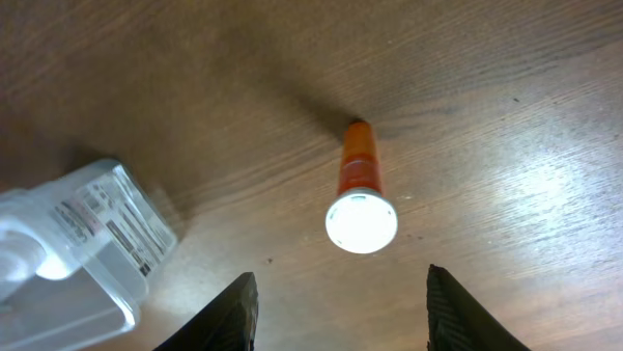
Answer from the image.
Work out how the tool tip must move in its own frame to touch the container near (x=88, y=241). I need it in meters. 0.18 meters left, 0.09 meters down, 0.14 meters forward
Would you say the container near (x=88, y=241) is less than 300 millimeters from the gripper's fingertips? yes
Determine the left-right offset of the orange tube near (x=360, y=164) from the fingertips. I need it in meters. 0.02 meters right
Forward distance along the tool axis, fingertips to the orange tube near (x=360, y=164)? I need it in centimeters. 11 centimeters
